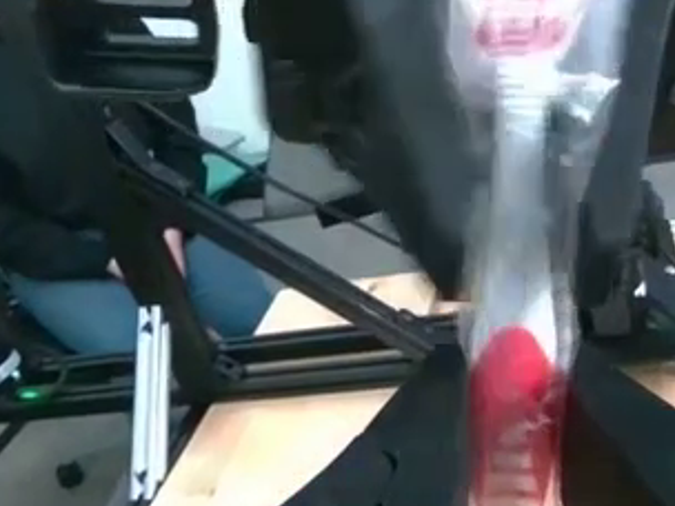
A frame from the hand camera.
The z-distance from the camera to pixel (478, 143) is 0.09 m.
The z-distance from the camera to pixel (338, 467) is 0.07 m.
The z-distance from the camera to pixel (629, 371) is 0.52 m.
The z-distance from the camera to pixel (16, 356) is 0.77 m.
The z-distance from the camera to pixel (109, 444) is 2.13 m.
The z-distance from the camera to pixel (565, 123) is 0.09 m.
